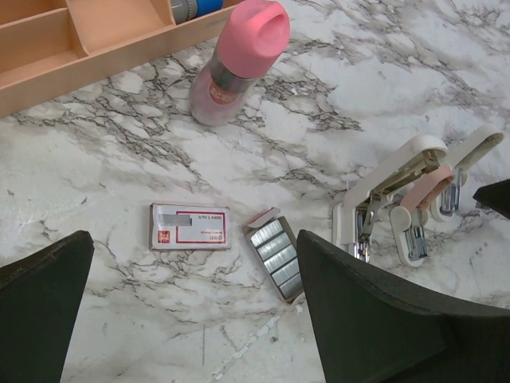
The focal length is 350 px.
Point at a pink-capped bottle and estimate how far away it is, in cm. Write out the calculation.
Pixel: (240, 60)
Endpoints: (215, 48), (261, 76)
Size in the image = sqrt((261 - 215)^2 + (76 - 48)^2) = 54 px
Real size ≈ 3.8 cm
Distance from the camera = focal length * real size / size in the image = 350 * 3.8 / 54 = 24.6 cm
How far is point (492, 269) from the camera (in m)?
0.41
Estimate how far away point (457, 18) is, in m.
0.48
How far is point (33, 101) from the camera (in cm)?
28.2
